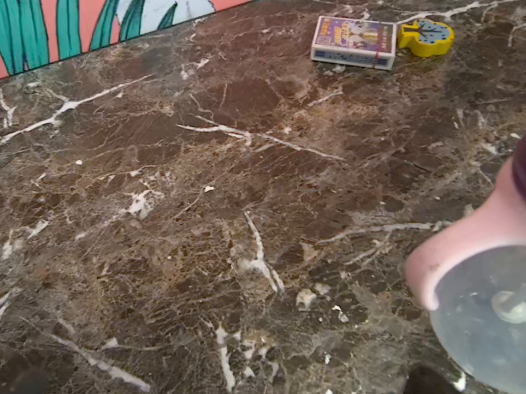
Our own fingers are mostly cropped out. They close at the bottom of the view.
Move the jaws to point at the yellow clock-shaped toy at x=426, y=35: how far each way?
It needs 9in to the right and 1in up.
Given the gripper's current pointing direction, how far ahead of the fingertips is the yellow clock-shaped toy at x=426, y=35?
The yellow clock-shaped toy at x=426, y=35 is 15in ahead.
